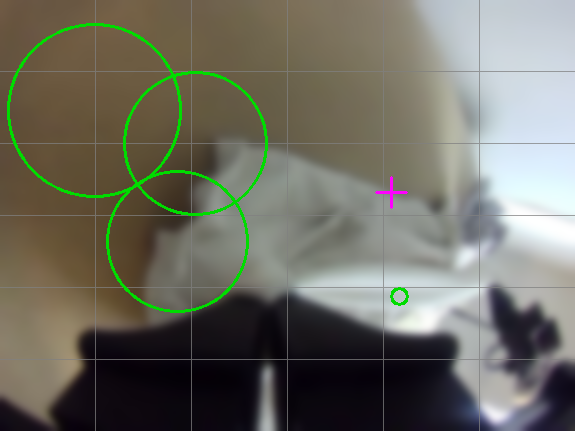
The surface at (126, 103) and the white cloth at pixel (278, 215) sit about twelve centimetres from each other.
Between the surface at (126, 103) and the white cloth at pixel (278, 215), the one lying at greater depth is the white cloth at pixel (278, 215).
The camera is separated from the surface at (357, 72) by twenty-four centimetres.
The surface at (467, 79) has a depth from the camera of fifty centimetres.
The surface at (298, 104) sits twenty centimetres from the camera.
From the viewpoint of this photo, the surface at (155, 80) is thirteen centimetres away.
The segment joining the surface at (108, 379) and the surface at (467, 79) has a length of seventy-six centimetres.
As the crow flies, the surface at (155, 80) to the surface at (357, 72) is nineteen centimetres.
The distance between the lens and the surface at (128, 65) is twelve centimetres.
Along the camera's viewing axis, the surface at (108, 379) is four centimetres out.
